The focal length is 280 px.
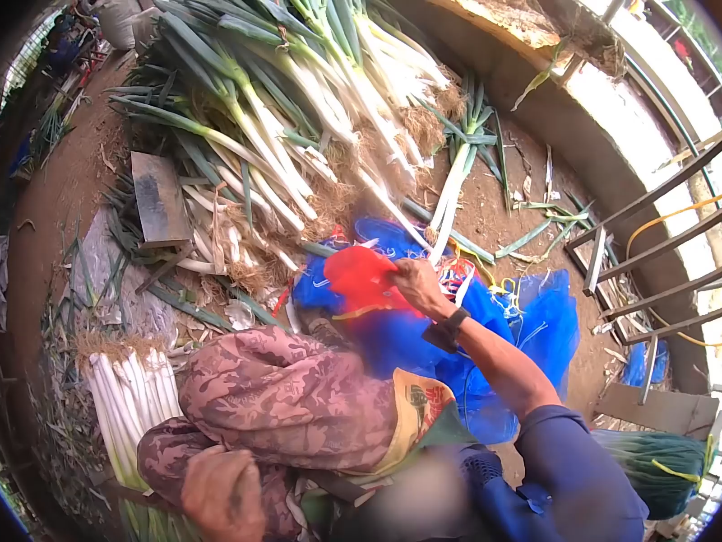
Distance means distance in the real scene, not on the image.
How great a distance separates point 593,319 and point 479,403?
579mm

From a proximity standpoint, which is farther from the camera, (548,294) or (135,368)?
(548,294)

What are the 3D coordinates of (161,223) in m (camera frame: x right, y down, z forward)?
(-0.518, -0.126, 0.575)

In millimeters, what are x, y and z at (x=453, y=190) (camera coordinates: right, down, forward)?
(272, -240, 765)

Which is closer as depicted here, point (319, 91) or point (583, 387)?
point (319, 91)

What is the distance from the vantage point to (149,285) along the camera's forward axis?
0.759 m

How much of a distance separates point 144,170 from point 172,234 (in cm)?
21.6

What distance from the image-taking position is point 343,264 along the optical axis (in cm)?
59.7

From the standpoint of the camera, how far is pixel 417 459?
1.086ft

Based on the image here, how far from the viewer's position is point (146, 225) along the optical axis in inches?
20.88

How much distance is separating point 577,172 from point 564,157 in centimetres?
8.4

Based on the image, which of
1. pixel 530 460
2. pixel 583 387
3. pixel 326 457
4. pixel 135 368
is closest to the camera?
pixel 530 460

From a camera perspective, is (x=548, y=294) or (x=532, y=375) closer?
(x=532, y=375)

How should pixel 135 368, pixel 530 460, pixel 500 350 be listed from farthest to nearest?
pixel 135 368 → pixel 500 350 → pixel 530 460

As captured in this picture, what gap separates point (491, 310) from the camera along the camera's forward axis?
0.609 metres

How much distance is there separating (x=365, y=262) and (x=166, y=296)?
706 mm

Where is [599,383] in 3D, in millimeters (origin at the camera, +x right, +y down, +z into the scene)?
(954, 447, 727)

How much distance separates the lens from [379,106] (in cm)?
58.2

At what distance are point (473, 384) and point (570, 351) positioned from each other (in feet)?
1.222

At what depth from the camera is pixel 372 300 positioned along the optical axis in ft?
2.150

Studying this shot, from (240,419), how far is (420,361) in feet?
1.625

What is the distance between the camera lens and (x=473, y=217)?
30.71 inches

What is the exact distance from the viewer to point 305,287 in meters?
0.708
